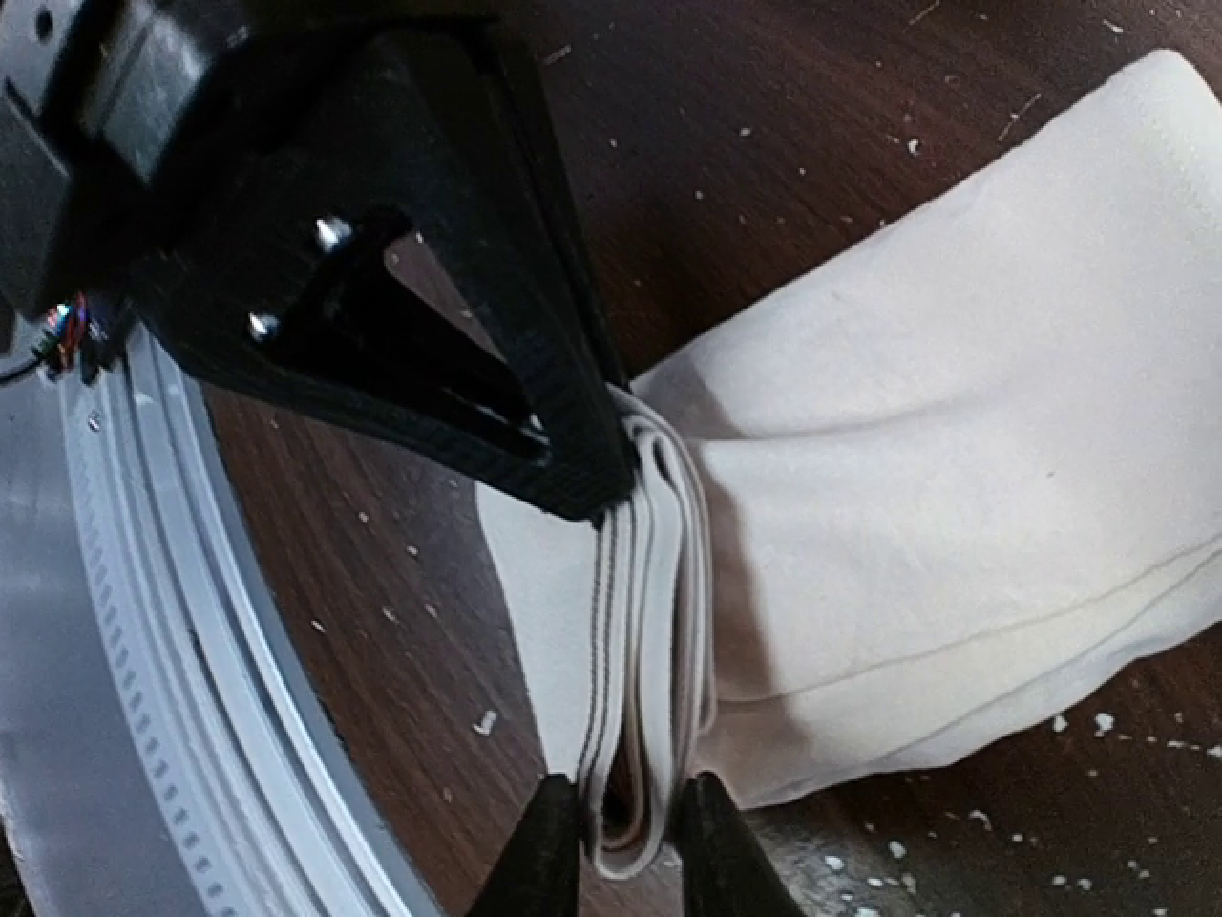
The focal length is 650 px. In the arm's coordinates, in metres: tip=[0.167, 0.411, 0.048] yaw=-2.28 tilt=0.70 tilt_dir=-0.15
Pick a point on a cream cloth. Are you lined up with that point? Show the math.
Cream cloth: pixel (951, 440)
Going straight down, the gripper lands at: (638, 796)
Gap right in the picture ≈ 0.052 m
Gap up in the picture ≈ 0.058 m
Picture right, in the arm's axes = (cos(yaw), sin(yaw)) = (cos(-2.28), sin(-2.28)) = (-0.651, -0.759)
Picture up, in the arm's axes = (-sin(yaw), cos(yaw)) = (0.759, -0.651)
Move = gap right * picture right + gap up * picture up = 0.052 * (-0.651, -0.759) + 0.058 * (0.759, -0.651) = (0.010, -0.077) m
New position = tip + move = (0.167, 0.411) + (0.010, -0.077) = (0.177, 0.334) m
Length of the move = sqrt(0.010^2 + (-0.077)^2) = 0.078 m
Lined up (within 0.02 m)? 0.078 >= 0.02, so no
